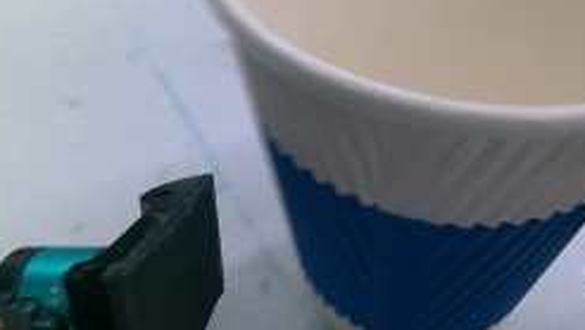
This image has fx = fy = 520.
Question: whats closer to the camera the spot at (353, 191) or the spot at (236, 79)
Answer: The spot at (353, 191)

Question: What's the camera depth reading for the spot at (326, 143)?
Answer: 7.2 cm

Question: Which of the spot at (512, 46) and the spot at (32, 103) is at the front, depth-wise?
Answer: The spot at (512, 46)

